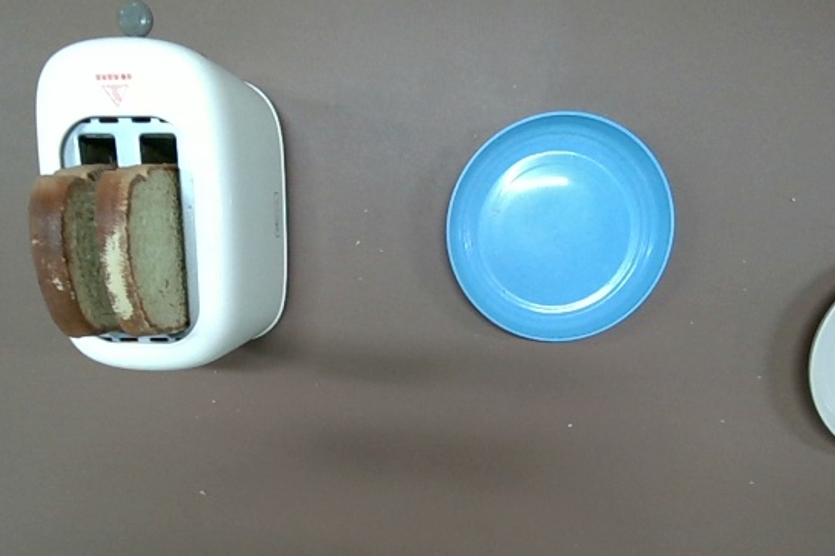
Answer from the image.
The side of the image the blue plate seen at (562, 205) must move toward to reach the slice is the left.
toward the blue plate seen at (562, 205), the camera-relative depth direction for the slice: farther
